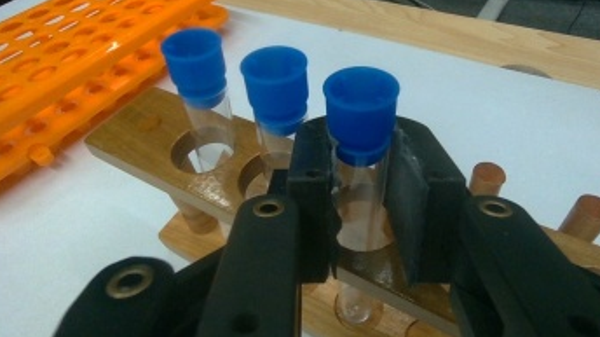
How wide should I open the fingers to get around the blue cap at pixel [361, 88]? Roughly is fine.
13 millimetres
How big is the blue cap at pixel [361, 88] along its longest side? Roughly is fine.
20 millimetres
which is nearer, the blue-capped test tube at pixel [192, 48] or the blue cap at pixel [361, 88]
The blue cap
I'm wondering how far the blue-capped test tube at pixel [192, 48] is from the blue cap at pixel [361, 88]. Roughly is fine.
53 millimetres
